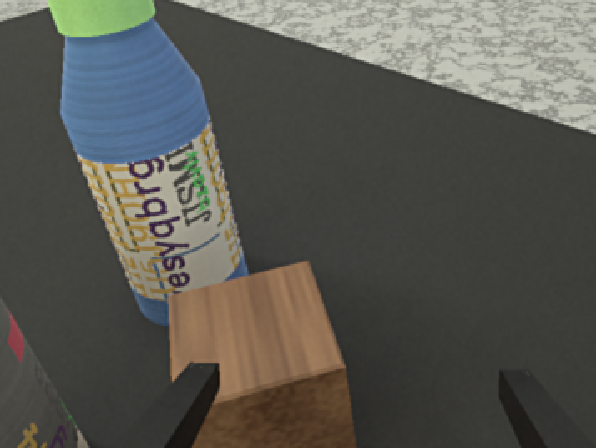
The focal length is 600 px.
Give me the direct distance from the bottle located at 142,137 to the cube located at 264,366. (in millimetres)
83 millimetres
Give me the direct distance from the surface at 446,37 to the surface at 87,295. (in millimetres)
2292 millimetres
Give me the direct distance from the surface at 528,193 to the surface at 401,144. (in millimetres)
79 millimetres
Give me the direct distance from the surface at 324,57 to the surface at 271,25. (in millimetres)
2351 millimetres
Does the bottle located at 142,137 fall at a range of less than 470 millimetres from the camera?
Yes
Range to the cube located at 264,366 in millimetres?
165 millimetres
What depth does the camera see the surface at 271,25 at in millimetres?
2670 millimetres
I'm trying to figure out if the surface at 87,295 or the surface at 214,52 is closer to the camera. Which?
The surface at 87,295
